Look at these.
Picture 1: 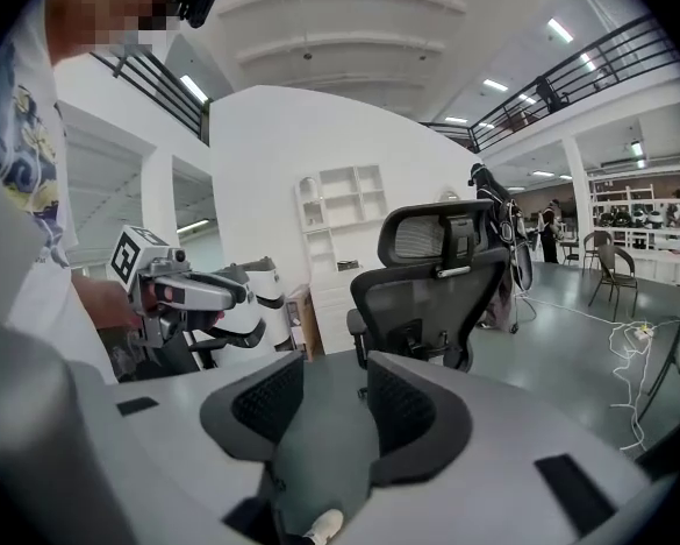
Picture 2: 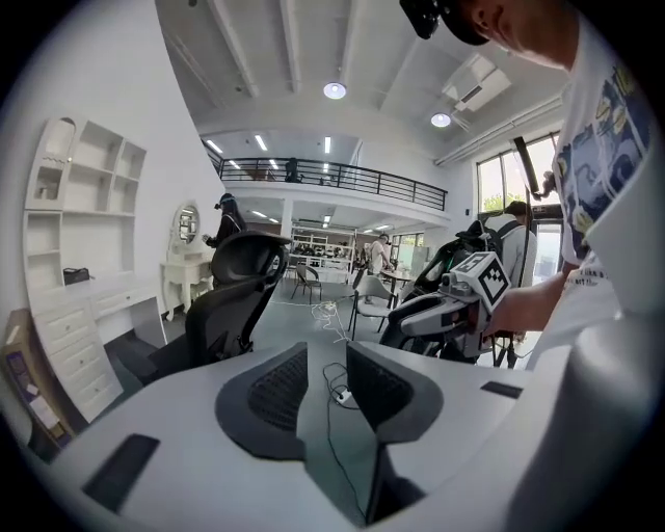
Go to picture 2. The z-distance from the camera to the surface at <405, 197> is 4.63 meters.
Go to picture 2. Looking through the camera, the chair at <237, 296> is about 0.38 meters away.
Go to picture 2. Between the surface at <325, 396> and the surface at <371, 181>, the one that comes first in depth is the surface at <325, 396>.
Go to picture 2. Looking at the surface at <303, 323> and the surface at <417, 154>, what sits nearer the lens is the surface at <303, 323>.
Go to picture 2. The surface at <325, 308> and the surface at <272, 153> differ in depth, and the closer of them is the surface at <325, 308>.
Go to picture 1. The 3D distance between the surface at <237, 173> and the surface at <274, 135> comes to 0.68 meters.
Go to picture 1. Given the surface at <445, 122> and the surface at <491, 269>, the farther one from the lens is the surface at <445, 122>.
